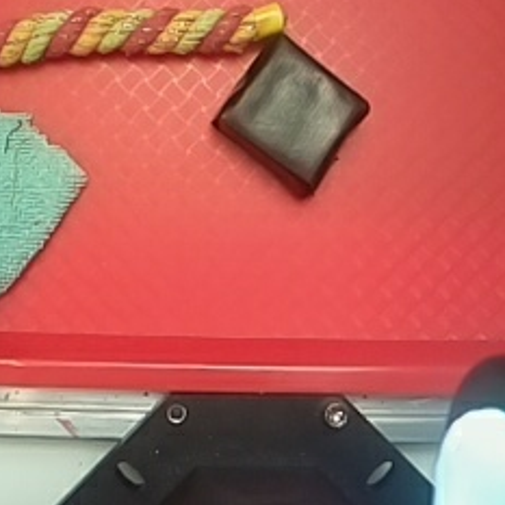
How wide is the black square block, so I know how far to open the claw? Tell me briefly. Something like 1.7 in.
